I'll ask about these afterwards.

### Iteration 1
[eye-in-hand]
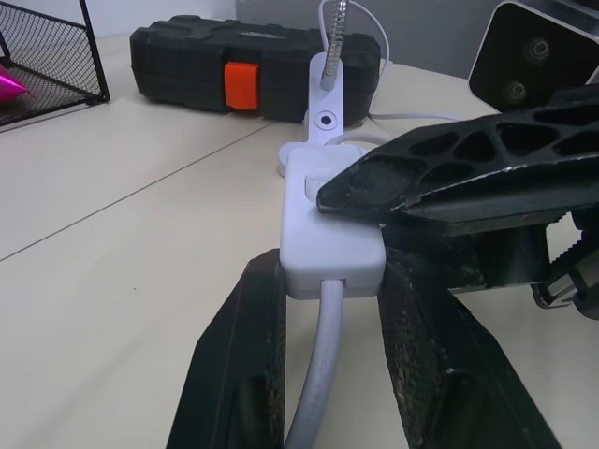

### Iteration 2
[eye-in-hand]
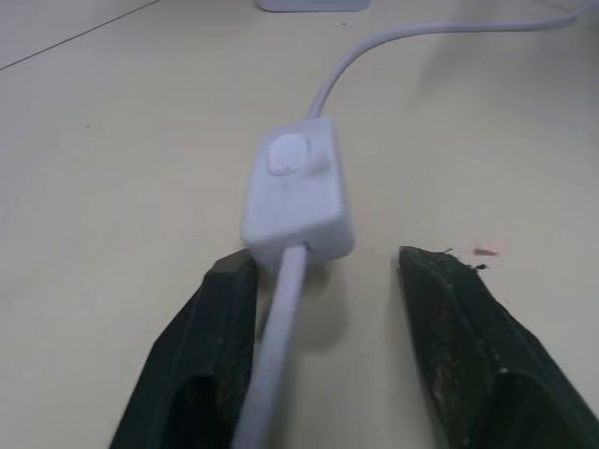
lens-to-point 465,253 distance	4 inches
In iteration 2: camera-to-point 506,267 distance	4 inches
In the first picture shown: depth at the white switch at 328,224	3 inches
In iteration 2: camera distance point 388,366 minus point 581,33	-4 inches
